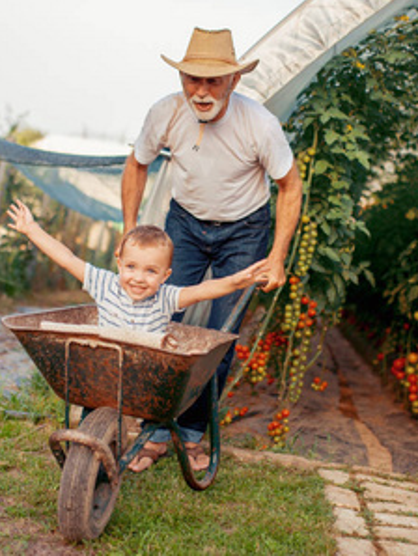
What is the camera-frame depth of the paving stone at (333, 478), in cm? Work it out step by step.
Edges: (317, 472), (349, 478)
True span parallel to the image plane ≈ 14.1 cm
Apparent span = √((349 - 317)² + (478 - 472)²) = 33 px
Focal length ≈ 710 px
Depth = focal length · true span / apparent span = 710 · 14.1 / 33 = 303.4 cm
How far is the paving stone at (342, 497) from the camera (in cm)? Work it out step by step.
Edges: (324, 494), (359, 502)
True span parallel to the image plane ≈ 14.3 cm
Apparent span = √((359 - 324)² + (502 - 494)²) = 36 px
Depth = focal length · true span / apparent span = 710 · 14.3 / 36 = 282.0 cm
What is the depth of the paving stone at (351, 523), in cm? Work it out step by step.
Edges: (333, 525), (368, 530)
True span parallel to the image plane ≈ 12.7 cm
Apparent span = √((368 - 333)² + (530 - 525)²) = 35 px
Depth = focal length · true span / apparent span = 710 · 12.7 / 35 = 257.6 cm
